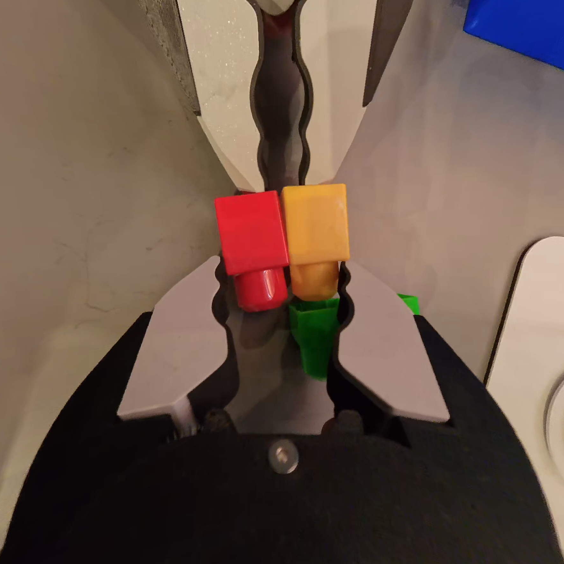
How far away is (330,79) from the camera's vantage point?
99 millimetres

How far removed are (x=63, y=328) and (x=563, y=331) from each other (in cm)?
31.1

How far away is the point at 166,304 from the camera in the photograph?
0.311 ft

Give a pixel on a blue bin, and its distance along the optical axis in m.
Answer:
[534, 19], 0.157 m

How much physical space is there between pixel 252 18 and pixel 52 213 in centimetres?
14.2

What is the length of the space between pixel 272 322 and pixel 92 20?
0.683ft

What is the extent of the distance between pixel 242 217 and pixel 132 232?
71mm

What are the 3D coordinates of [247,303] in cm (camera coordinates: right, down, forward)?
(-1.8, 1.1, 12.9)

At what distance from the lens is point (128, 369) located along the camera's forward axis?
2.82 inches

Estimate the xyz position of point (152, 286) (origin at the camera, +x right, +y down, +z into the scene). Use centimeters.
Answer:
(-7.5, 0.2, 14.9)

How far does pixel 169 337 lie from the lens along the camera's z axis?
0.081m

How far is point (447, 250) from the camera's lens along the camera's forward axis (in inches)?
6.69

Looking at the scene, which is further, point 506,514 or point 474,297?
point 474,297

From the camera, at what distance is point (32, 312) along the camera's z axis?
0.141 metres

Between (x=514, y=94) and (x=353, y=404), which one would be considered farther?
(x=514, y=94)

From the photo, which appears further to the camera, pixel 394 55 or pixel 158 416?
pixel 394 55

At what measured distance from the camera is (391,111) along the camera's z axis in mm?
169

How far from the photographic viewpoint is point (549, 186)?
0.180 meters
